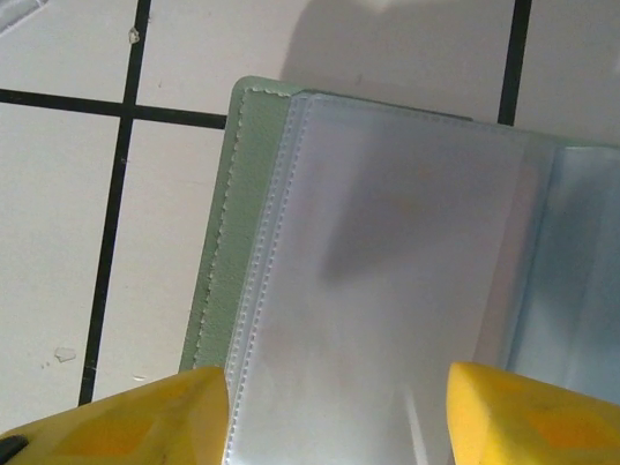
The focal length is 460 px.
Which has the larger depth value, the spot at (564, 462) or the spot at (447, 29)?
the spot at (447, 29)
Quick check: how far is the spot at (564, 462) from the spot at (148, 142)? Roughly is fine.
12 centimeters
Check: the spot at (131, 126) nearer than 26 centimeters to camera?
yes
